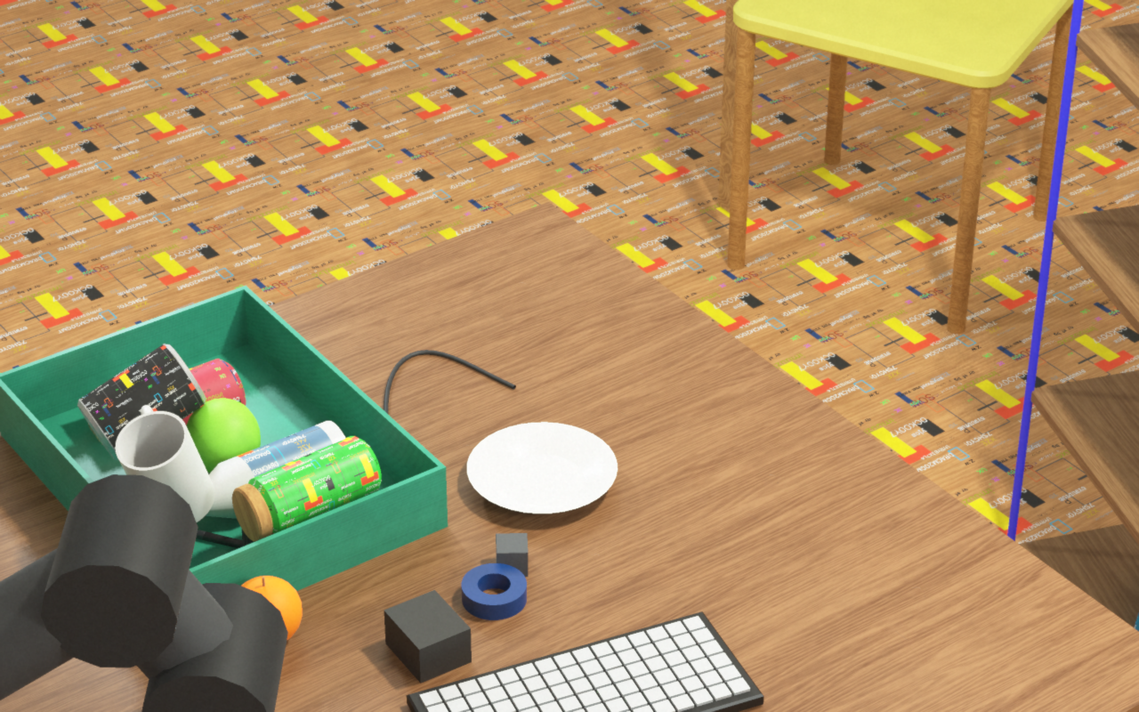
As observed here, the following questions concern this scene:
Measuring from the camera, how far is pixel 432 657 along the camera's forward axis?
240.9 cm

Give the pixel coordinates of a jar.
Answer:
(306, 488)

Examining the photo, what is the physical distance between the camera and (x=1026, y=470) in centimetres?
375.7

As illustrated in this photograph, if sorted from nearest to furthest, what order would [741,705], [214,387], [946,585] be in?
[741,705] → [946,585] → [214,387]

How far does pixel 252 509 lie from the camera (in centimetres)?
248.7

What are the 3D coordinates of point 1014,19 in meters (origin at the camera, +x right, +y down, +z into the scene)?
(0.670, -0.507, 3.919)

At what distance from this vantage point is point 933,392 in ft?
12.843

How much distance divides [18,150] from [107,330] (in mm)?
601

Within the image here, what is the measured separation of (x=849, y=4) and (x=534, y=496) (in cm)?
154.6

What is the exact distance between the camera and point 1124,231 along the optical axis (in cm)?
326.6

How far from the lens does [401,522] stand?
8.427 feet

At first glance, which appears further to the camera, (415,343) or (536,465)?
(415,343)

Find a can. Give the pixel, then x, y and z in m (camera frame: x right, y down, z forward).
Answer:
(139, 390), at (-0.429, 0.034, 2.598)

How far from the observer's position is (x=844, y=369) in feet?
13.006

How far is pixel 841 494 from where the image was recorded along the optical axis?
2.655m

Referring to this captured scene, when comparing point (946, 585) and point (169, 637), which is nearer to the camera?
point (169, 637)

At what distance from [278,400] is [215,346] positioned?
113mm

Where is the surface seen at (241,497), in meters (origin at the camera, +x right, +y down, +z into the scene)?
(-0.315, 0.136, 2.501)

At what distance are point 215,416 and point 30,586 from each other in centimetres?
56.2
